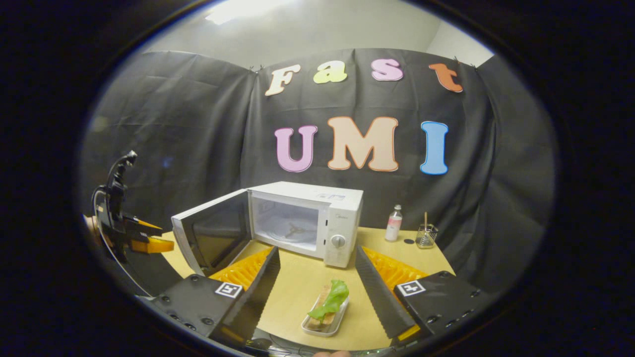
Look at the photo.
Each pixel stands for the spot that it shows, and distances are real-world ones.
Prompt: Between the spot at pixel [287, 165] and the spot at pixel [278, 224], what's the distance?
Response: 408 millimeters

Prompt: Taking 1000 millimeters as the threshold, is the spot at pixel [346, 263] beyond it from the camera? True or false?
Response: false

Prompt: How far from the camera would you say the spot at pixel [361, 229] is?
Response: 722 millimeters

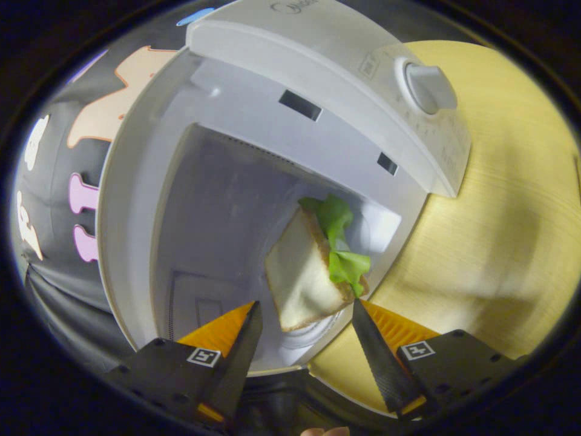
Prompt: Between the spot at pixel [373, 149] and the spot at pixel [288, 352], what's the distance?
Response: 319 millimeters

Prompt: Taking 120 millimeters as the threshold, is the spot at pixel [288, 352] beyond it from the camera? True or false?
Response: true

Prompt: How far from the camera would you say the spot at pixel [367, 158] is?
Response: 129 millimeters

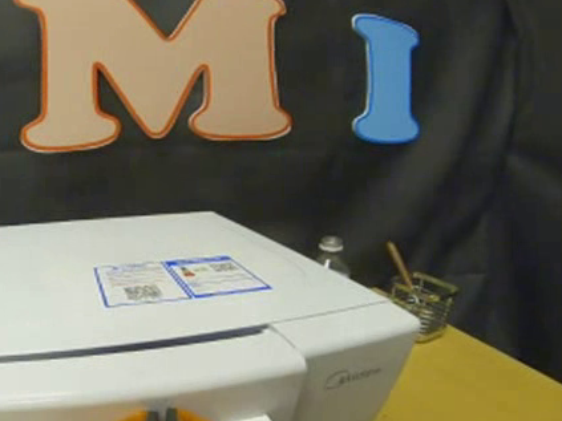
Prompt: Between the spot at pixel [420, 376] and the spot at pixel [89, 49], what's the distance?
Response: 633 millimeters

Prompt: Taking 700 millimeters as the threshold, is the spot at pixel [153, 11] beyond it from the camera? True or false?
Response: false

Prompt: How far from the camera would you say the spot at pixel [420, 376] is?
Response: 507 millimeters

